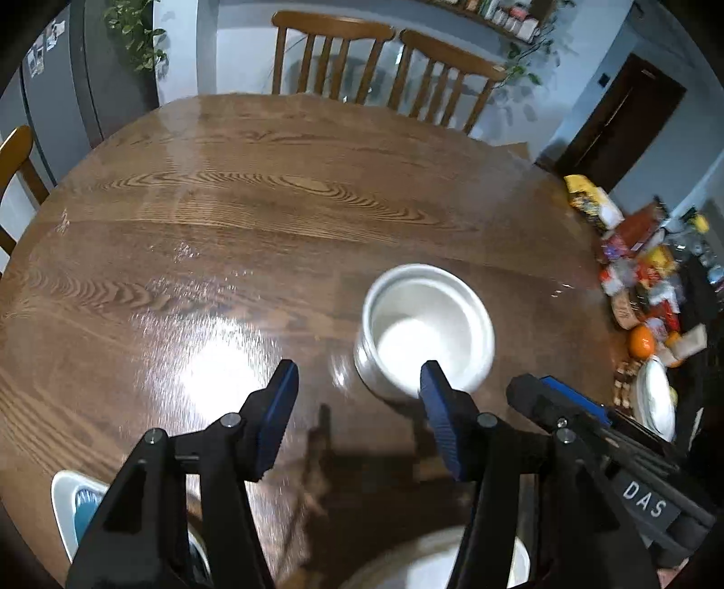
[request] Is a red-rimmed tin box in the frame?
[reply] No
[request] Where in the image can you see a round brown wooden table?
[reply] (272, 204)
